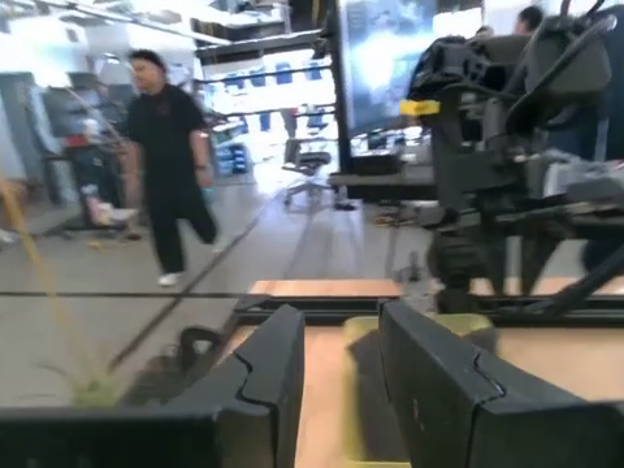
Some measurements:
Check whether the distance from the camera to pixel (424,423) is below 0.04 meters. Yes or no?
No.
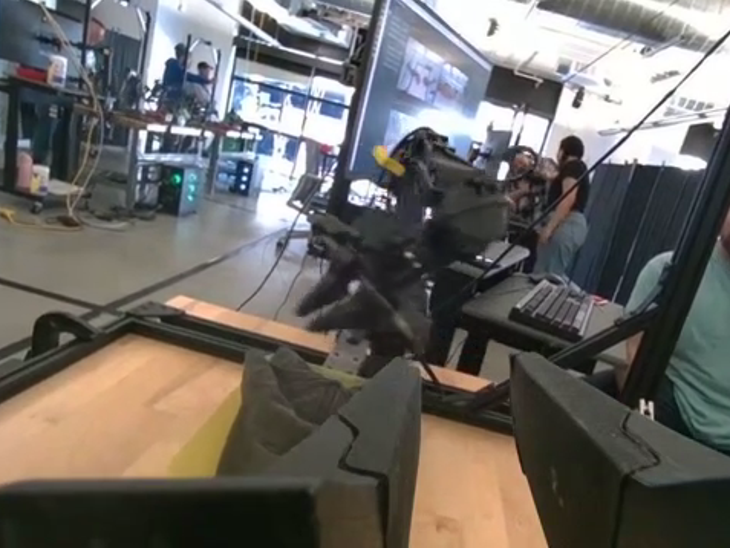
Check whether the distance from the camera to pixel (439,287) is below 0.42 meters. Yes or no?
No.
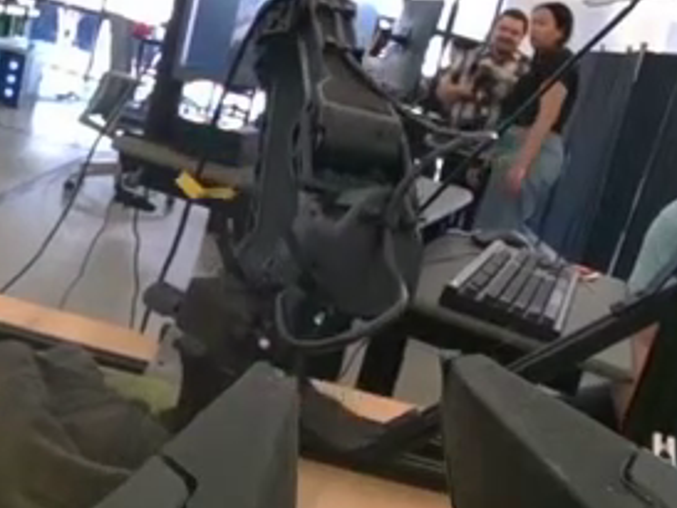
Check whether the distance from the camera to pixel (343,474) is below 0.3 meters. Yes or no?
No.
